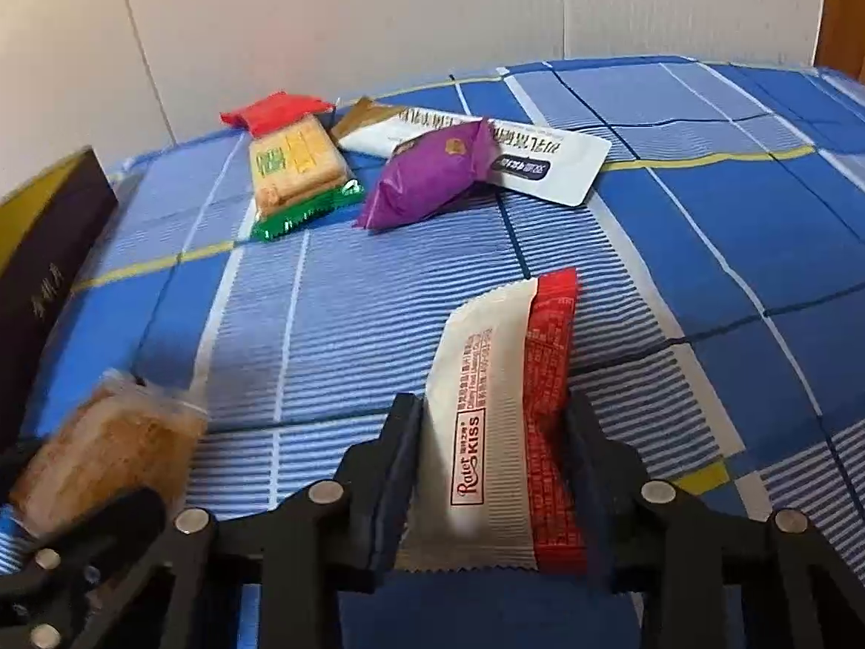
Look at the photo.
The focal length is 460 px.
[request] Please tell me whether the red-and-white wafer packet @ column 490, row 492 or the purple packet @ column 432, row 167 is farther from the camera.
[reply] purple packet
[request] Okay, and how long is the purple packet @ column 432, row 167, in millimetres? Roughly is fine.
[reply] 69
